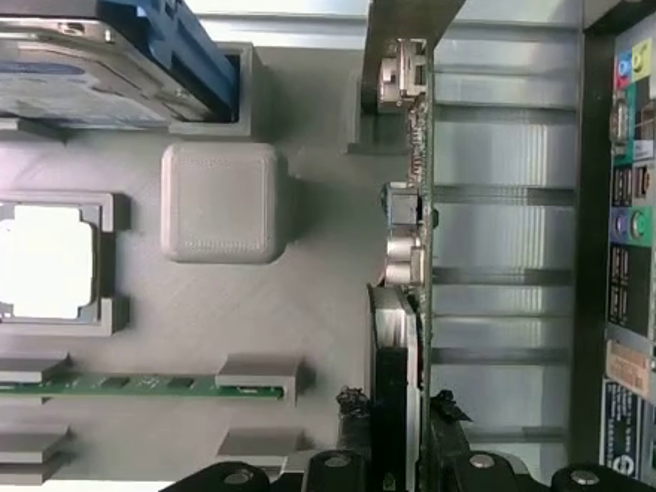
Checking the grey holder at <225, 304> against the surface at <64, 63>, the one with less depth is the surface at <64, 63>.
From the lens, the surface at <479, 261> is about 28.6 cm away.
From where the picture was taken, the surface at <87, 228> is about 27.0 cm away.
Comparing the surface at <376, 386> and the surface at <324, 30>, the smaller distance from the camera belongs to the surface at <376, 386>.
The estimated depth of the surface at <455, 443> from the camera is 12.2 cm.
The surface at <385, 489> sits 13.7 cm from the camera.
